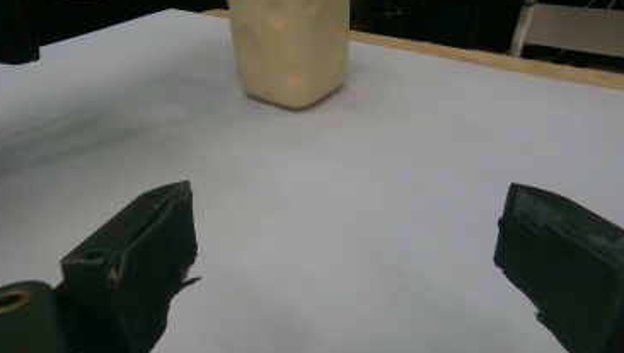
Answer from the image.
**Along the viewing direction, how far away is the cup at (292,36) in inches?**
Roughly 11.1 inches from the viewpoint.

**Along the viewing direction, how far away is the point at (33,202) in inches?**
Roughly 9.6 inches from the viewpoint.

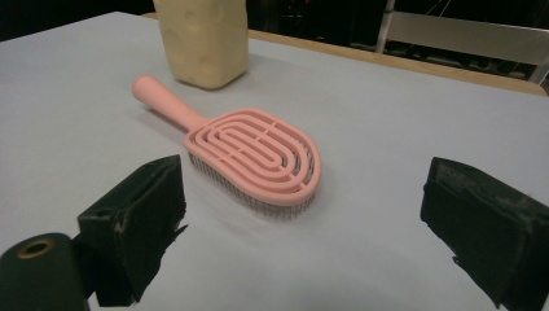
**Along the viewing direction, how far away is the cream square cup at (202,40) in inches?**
Roughly 11.8 inches from the viewpoint.

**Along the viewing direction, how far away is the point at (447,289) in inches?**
Roughly 6.5 inches from the viewpoint.

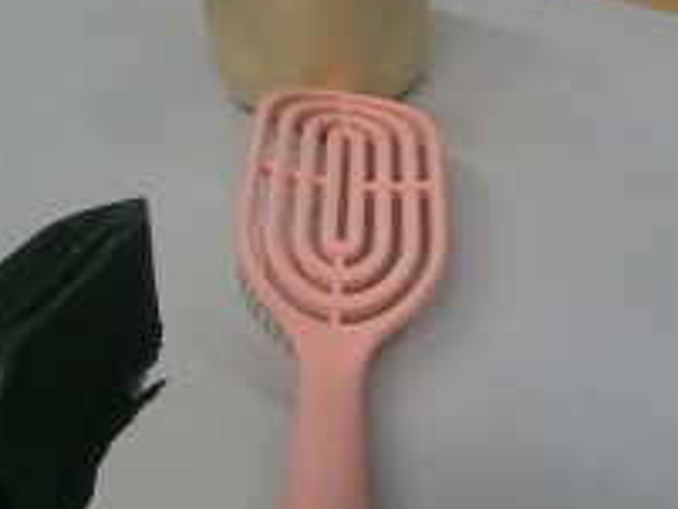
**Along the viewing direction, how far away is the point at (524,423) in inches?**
Roughly 9.2 inches from the viewpoint.

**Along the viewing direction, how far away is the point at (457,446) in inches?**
Roughly 9.1 inches from the viewpoint.

